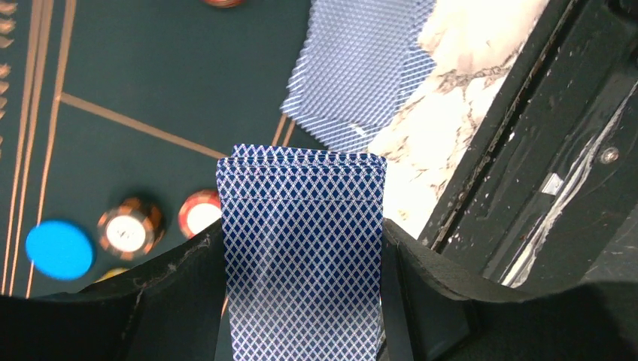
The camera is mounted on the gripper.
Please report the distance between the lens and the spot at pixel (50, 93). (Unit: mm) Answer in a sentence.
It's roughly 223 mm from the lens.
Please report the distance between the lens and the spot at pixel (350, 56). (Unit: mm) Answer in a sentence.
It's roughly 210 mm from the lens.
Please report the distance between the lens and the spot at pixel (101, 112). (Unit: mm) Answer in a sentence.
It's roughly 228 mm from the lens.
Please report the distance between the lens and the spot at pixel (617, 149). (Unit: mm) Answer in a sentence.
It's roughly 241 mm from the lens.
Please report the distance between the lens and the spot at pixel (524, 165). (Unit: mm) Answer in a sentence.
It's roughly 249 mm from the lens.
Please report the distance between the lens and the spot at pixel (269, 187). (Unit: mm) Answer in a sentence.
It's roughly 124 mm from the lens.
